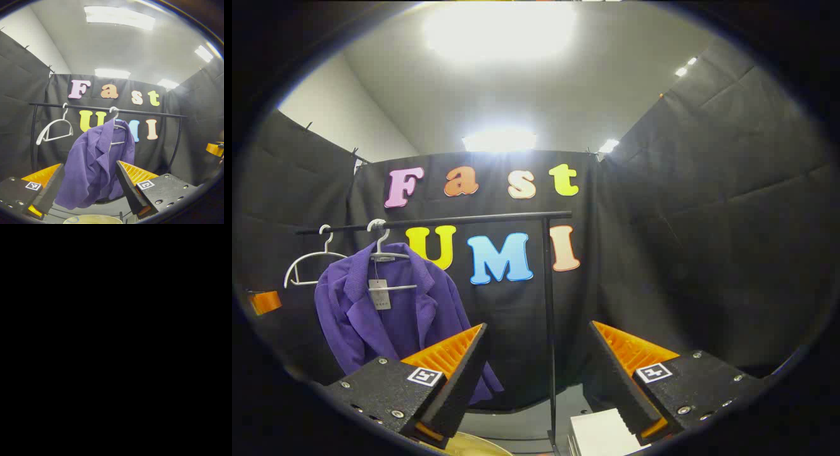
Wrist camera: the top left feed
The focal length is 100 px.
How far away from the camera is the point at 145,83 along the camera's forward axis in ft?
5.490

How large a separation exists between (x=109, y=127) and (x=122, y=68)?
3.410 meters

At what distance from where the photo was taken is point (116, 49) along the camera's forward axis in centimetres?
226.3

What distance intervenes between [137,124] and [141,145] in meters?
0.333

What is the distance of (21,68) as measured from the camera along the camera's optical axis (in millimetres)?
692

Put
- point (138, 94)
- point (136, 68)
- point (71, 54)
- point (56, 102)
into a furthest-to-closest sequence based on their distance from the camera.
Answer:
point (136, 68) → point (71, 54) → point (138, 94) → point (56, 102)

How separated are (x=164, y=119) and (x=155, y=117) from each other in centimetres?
17.1

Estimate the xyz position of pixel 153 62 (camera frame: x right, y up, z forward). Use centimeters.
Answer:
(147.5, 178.9, 265.1)

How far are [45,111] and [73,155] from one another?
1.125m

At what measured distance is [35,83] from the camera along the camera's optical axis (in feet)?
3.221

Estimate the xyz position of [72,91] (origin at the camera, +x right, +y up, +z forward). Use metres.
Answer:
(-0.555, 0.343, 1.307)

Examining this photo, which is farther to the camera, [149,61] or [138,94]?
[149,61]

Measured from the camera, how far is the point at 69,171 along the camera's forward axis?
25.1 cm

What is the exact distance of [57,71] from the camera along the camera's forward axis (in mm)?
2131

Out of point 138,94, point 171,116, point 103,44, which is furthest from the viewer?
point 103,44

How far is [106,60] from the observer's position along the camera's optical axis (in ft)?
9.305

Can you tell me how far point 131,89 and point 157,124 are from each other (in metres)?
0.742

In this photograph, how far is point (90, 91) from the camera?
1.384 metres

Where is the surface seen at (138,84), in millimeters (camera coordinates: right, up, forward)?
(474, 522, 1623)

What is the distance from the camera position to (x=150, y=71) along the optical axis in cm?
320.8

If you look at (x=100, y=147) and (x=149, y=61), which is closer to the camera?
(x=100, y=147)

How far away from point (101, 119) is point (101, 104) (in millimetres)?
236
